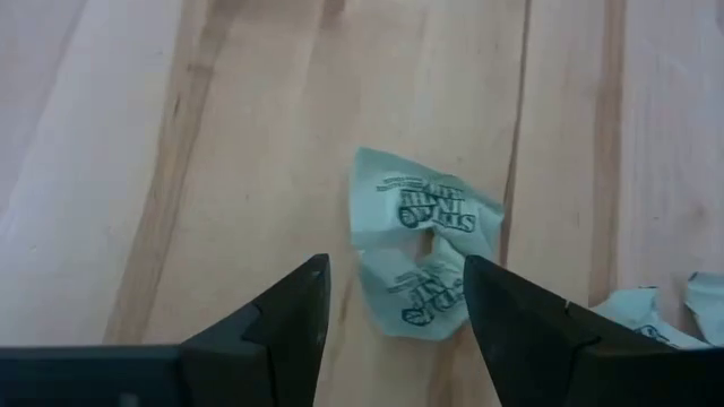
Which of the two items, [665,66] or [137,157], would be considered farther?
[665,66]

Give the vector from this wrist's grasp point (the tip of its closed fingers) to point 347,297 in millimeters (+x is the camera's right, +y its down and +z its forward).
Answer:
(-16, 13, 18)

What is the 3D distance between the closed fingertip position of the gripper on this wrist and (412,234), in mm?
16

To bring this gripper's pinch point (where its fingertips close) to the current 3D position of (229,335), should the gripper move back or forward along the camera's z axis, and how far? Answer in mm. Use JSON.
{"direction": "back", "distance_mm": 49}

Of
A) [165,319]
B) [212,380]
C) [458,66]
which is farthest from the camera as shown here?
[458,66]

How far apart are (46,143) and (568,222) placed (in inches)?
7.65

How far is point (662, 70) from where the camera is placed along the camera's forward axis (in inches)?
6.20

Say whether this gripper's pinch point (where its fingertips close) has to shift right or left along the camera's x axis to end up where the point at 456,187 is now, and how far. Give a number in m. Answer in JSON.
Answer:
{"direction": "right", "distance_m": 0.023}

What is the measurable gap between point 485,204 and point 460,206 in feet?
0.034

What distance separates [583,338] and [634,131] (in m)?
0.129

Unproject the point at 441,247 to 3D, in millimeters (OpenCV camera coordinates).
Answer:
(26, 14, 125)

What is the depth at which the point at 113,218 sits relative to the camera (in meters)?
0.126

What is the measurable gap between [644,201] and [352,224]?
119 millimetres

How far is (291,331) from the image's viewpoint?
2.67 inches

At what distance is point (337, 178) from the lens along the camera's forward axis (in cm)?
13.6

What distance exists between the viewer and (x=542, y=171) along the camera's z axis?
0.471 feet

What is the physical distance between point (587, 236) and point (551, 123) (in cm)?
4.7

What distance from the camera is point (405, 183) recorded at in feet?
0.411

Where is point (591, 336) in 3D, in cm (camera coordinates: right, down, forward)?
(3.8, 2.2, 6.1)

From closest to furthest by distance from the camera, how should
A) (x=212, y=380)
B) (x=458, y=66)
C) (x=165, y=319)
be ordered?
(x=212, y=380) → (x=165, y=319) → (x=458, y=66)

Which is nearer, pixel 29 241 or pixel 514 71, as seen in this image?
pixel 29 241

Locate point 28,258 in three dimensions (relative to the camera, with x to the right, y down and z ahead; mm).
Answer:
(-113, 17, 121)

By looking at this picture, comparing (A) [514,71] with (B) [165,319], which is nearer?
(B) [165,319]

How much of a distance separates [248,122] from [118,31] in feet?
0.207

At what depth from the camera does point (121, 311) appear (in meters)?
0.120

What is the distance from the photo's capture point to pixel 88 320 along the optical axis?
119 millimetres

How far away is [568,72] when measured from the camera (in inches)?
6.03
